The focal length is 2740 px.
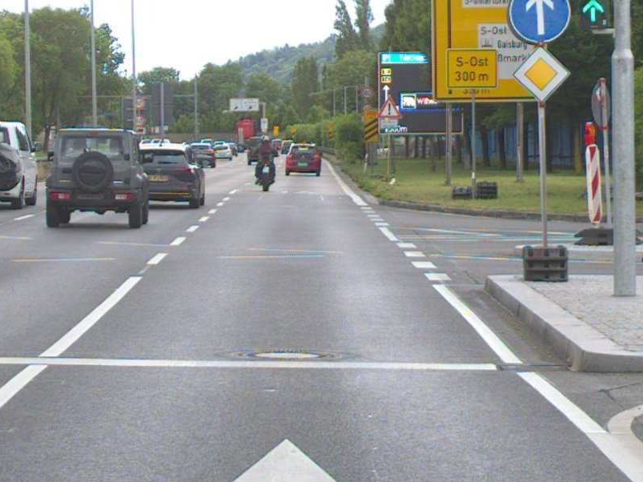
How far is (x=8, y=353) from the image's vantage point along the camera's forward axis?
19.6 metres

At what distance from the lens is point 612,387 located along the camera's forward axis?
17.4 m

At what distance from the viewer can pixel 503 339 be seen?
70.4 ft

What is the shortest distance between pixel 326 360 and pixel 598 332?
2.16 metres

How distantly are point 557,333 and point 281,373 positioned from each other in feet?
13.7

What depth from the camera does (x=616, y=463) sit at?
13.3 meters

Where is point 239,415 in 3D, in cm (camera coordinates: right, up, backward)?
(-46, -98, -1547)

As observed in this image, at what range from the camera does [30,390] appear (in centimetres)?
1674

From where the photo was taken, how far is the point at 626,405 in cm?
1621

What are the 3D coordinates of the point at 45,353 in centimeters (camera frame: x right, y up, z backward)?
(-197, -80, -1962)

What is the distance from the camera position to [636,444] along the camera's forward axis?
46.6 ft

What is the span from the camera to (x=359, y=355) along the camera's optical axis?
20094 mm

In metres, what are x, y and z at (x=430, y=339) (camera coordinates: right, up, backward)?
(0.85, -0.76, -21.37)

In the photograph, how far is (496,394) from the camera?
16961 millimetres
